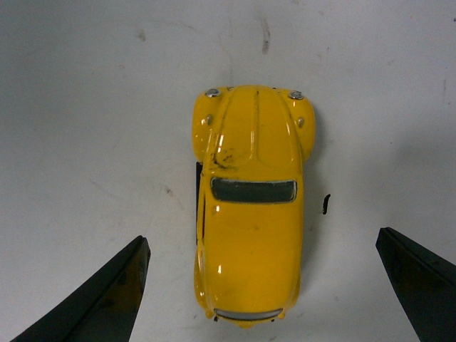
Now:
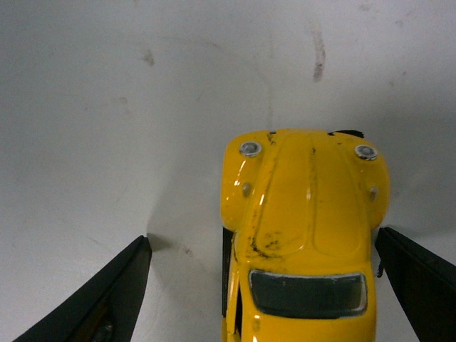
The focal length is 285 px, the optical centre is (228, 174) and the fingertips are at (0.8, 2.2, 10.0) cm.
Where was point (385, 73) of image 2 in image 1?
[314, 48]
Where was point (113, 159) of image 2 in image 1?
[112, 113]
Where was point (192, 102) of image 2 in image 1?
[173, 68]
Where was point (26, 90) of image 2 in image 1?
[49, 58]
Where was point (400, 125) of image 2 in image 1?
[327, 86]
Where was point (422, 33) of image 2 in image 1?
[338, 20]
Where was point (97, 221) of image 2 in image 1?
[96, 165]
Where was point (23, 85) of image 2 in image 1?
[47, 53]
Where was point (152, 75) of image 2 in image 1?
[144, 48]
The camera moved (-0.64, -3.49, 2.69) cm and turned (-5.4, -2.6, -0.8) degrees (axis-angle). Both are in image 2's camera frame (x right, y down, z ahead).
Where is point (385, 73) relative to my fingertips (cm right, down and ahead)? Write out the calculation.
Match in image 1: (314, 48)
Lens distortion: small
Without the rotation = (314, 48) rotated by (5.4, 2.6, 0.8) degrees = (335, 13)
Disparity in y = 13 - 73 = -60 px
Pixels from centre = 13 - 174 = -161 px
Depth = (focal length * move down - pixels from centre * move ahead) / disparity = (285 * (-3.49) - (-161) * 2.69) / (-60) = (-994.65 - (-433.09)) / (-60) = -561.56 / (-60) = 9.4 cm
Right of the camera = (x - centre x) * depth / focal length = (385 - 228) * 9.4 / 285 = 5.2 cm
Down from the camera = (y - centre y) * depth / focal length = (73 - 174) * 9.4 / 285 = -3.3 cm
Offset = (right, down, depth) - fingertips = (5.2, -3.3, 9.4) - (0.8, 2.2, 10.0) = (4.4, -5.5, -0.6) cm
If I closed now, would that point be between the fingertips? no
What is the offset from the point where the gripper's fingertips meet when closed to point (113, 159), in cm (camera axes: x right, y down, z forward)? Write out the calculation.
Match in image 1: (112, 113)
Lens distortion: small
Without the rotation = (112, 113) rotated by (5.4, 2.6, 0.8) degrees = (125, 84)
Disparity in y = 84 - 159 = -75 px
Pixels from centre = 84 - 174 = -90 px
Depth = (focal length * move down - pixels from centre * move ahead) / disparity = (285 * (-3.49) - (-90) * 2.69) / (-75) = (-994.65 - (-242.1)) / (-75) = -752.55 / (-75) = 10.0 cm
Right of the camera = (x - centre x) * depth / focal length = (113 - 228) * 10.0 / 285 = -4.0 cm
Down from the camera = (y - centre y) * depth / focal length = (159 - 174) * 10.0 / 285 = -0.5 cm
Offset = (right, down, depth) - fingertips = (-4.0, -0.5, 10.0) - (0.8, 2.2, 10.0) = (-4.8, -2.7, 0.0) cm
If I closed now, would that point be between the fingertips? no
